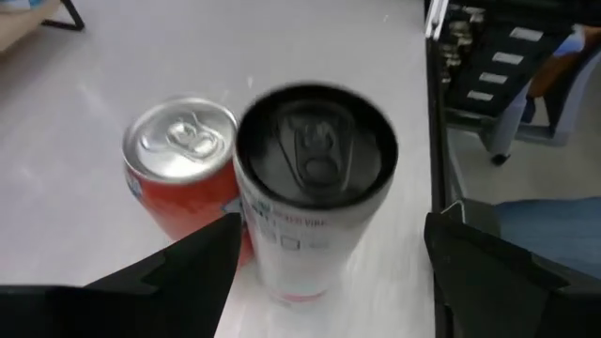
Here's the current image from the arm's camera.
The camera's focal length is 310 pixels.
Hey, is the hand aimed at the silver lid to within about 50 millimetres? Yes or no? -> no
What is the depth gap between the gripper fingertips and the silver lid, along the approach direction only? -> 41 millimetres more.
